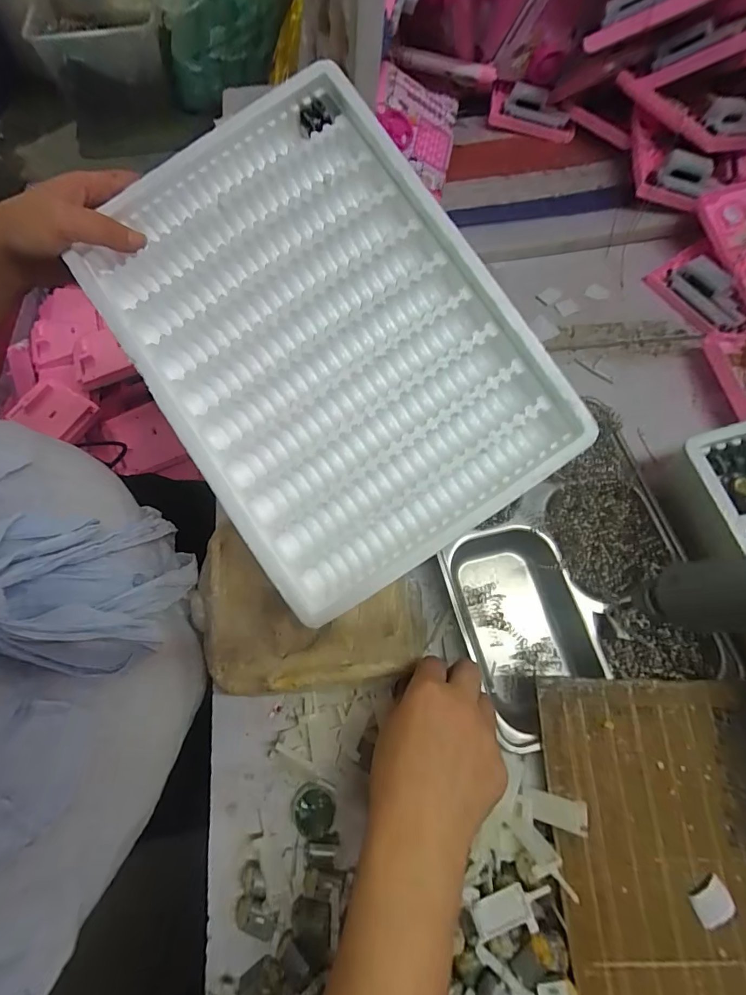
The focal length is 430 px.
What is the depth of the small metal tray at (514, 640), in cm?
38.5
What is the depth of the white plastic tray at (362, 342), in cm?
33.0
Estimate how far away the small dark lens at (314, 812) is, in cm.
34.5
